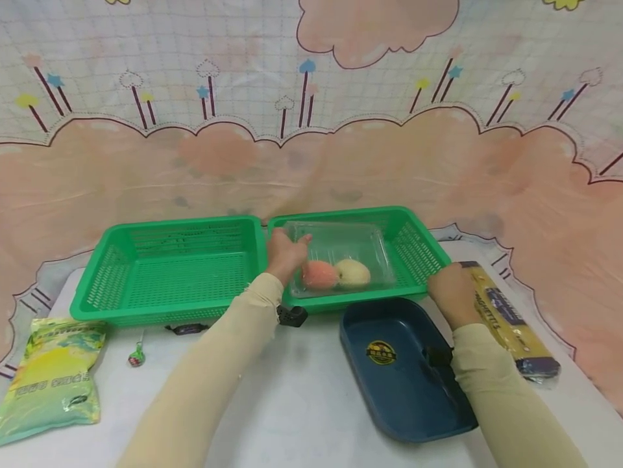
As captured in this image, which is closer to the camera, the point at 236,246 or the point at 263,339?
the point at 263,339

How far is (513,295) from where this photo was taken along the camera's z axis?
72.7 cm

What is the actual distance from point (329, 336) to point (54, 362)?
487 mm

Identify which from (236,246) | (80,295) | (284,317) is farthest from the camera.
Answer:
(236,246)

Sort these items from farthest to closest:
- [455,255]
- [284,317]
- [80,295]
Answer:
[455,255], [80,295], [284,317]

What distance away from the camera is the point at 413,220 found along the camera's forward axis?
738 millimetres

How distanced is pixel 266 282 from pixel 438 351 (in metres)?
0.35

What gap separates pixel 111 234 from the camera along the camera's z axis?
0.64 m

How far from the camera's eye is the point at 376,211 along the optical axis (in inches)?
29.11

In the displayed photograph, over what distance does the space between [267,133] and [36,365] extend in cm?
59.4

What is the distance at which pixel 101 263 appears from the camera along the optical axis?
0.59 m

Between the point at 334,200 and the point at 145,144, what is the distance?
417 mm

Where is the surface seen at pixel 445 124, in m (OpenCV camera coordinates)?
(0.246, -0.222, 0.603)

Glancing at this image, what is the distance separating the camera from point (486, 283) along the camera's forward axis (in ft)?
2.32

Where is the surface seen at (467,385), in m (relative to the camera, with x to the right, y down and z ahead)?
(0.215, 0.232, 0.454)

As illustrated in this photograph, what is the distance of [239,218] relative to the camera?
70.9 centimetres

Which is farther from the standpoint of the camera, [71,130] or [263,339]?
[71,130]

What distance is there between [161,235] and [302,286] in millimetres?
375

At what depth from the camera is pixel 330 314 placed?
25.05 inches

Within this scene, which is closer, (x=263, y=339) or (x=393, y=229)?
(x=263, y=339)

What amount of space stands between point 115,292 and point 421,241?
2.199 ft

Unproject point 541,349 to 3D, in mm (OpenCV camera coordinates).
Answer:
(401, 224, 589)

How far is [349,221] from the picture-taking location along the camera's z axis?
75.4cm
